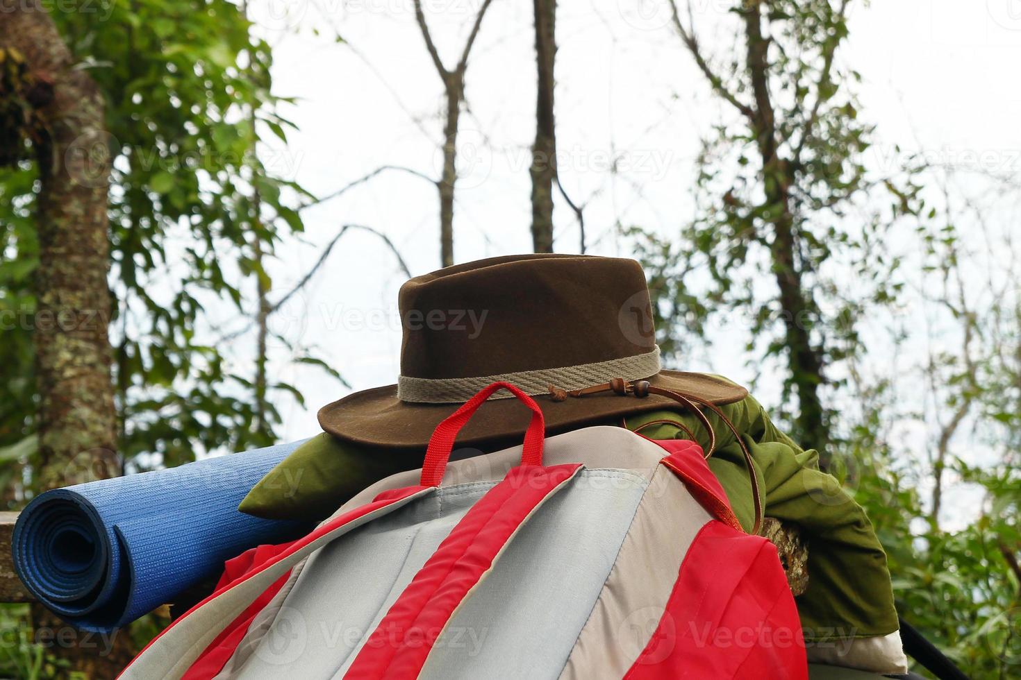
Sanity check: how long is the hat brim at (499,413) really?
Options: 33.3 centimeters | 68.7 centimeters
33.3 centimeters
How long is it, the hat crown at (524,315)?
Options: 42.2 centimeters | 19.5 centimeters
19.5 centimeters
